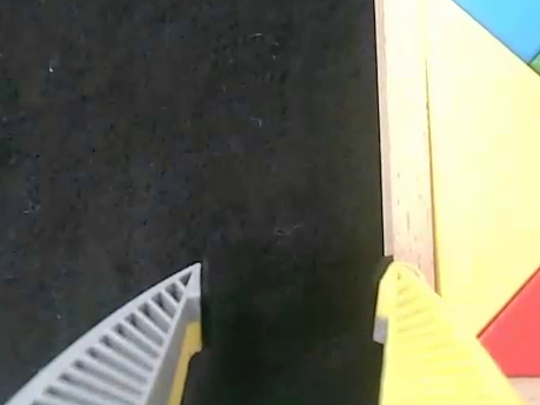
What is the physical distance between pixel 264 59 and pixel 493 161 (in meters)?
0.065

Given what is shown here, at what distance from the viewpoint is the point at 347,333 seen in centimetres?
13.9

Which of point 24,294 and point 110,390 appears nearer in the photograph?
point 110,390

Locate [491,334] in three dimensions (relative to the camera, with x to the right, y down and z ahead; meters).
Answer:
(0.053, 0.032, 0.136)

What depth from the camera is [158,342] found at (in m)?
0.103

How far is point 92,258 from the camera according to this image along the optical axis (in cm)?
13.8

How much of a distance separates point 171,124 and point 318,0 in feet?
0.174

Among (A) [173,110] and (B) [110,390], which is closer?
(B) [110,390]

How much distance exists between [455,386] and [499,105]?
0.257 ft

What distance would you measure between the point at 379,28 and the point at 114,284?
9.8cm

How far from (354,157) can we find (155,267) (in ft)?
0.197

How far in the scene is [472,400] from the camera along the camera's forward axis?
3.51 inches

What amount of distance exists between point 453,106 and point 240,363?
0.279 feet

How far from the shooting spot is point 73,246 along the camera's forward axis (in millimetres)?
139

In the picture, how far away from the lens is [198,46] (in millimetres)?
145

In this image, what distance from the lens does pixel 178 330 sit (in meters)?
0.106

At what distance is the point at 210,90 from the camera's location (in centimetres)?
14.4

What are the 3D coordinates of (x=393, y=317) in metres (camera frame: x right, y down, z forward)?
(0.025, 0.023, 0.110)

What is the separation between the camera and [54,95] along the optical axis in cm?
14.2

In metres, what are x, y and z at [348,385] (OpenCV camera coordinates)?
(0.020, 0.046, 0.138)

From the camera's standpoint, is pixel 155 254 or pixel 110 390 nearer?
pixel 110 390
